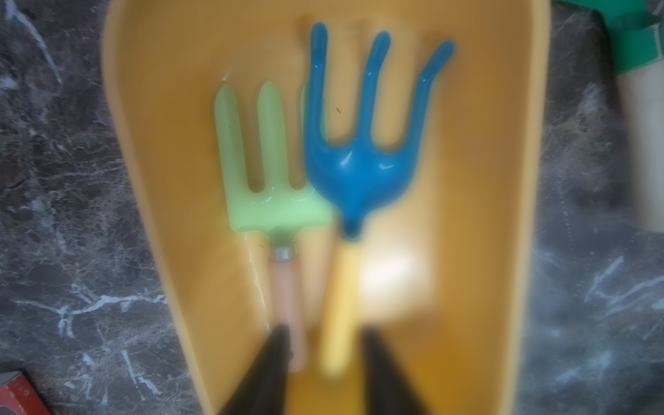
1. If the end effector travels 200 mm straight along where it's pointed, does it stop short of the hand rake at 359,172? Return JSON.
{"estimate": false}
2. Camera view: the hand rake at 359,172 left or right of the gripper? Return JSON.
{"estimate": "right"}
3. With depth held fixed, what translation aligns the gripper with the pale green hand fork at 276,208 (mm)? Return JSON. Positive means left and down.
{"left_mm": 33, "down_mm": -15}
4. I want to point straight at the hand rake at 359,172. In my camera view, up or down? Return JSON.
{"estimate": "up"}
